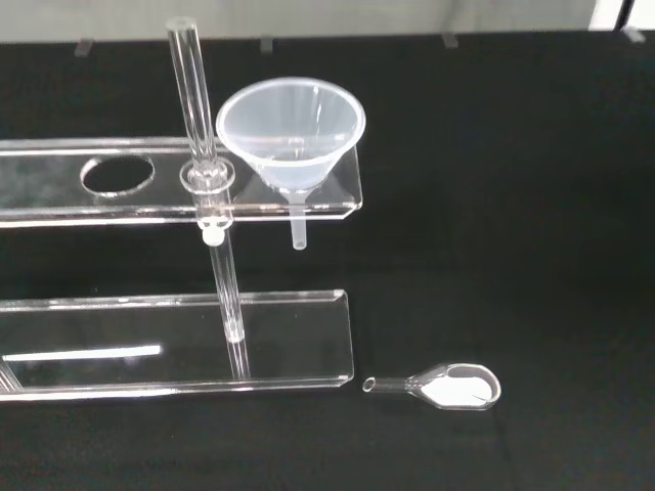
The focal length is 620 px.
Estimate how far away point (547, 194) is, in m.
0.682
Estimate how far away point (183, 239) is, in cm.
62.3
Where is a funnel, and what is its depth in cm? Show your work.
Location: (292, 127)
Edge pixels: (217, 116), (328, 173)
Size in pixels = √((328 - 217)² + (173 - 116)²) = 125 px
Actual size ≈ 7.8 cm
Distance from the camera = focal length × actual size / size in pixels = 620 × 7.8 / 125 = 38.7 cm
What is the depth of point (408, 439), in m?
0.475
